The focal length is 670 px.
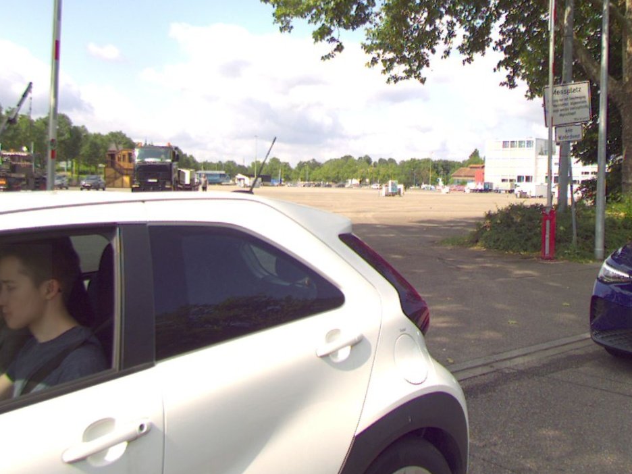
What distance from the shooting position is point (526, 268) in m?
11.4

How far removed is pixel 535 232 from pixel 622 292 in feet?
29.1

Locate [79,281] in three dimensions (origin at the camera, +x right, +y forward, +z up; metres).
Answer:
(-1.07, 3.09, -0.19)

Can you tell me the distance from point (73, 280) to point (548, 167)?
11.3 m

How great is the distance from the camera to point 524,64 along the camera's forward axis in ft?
84.5

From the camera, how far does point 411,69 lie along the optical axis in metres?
20.8

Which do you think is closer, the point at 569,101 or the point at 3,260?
the point at 3,260

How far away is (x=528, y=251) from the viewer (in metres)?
13.8

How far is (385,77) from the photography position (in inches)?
879

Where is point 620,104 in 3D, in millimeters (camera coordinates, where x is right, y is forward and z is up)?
(7886, 16912, 3287)

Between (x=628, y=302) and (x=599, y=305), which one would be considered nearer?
(x=628, y=302)

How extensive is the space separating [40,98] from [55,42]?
1.91 feet

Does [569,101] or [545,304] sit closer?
[545,304]

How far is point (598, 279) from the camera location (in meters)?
5.89

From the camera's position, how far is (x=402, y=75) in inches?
837

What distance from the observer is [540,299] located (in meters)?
8.98

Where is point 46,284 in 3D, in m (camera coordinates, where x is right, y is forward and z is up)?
(-1.15, 2.93, -0.19)

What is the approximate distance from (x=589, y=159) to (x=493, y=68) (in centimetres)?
406

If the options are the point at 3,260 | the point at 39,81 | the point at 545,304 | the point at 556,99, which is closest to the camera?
the point at 3,260

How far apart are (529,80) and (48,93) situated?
65.5 feet

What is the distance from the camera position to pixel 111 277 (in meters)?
3.14

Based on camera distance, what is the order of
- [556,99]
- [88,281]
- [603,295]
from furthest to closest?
[556,99]
[603,295]
[88,281]

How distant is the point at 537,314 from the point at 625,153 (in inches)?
428
